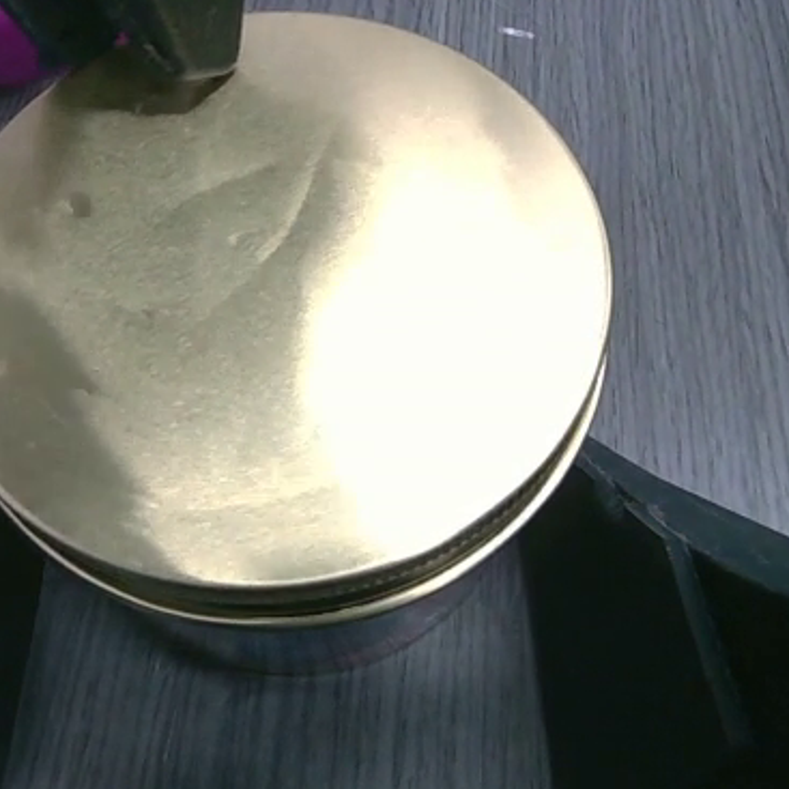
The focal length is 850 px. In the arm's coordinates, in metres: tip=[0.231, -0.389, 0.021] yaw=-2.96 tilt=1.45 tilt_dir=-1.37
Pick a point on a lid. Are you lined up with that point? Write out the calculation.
Lid: at (269, 332)
Where the gripper would land, going straight down: (288, 428)
Offset right in the picture ~ 0.005 m (as if seen from straight overhead; perspective puts the point's pixel left of the landing spot)
Offset up in the picture ~ -0.016 m (as if seen from straight overhead; perspective puts the point's pixel above the landing spot)
Picture right, in the arm's axes = (cos(yaw), sin(yaw)) = (cos(-2.96), sin(-2.96)) = (-0.984, -0.181)
Picture up, in the arm's axes = (-sin(yaw), cos(yaw)) = (0.181, -0.984)
Move = offset right * picture right + offset up * picture up = 0.005 * (-0.984, -0.181) + (-0.016) * (0.181, -0.984) = (-0.008, 0.015) m
New position = tip + move = (0.231, -0.389) + (-0.008, 0.015) = (0.223, -0.374) m
Length of the move = sqrt((-0.008)**2 + 0.015**2) = 0.017 m
Lined up (within 0.02 m)? 0.017 < 0.02, so yes
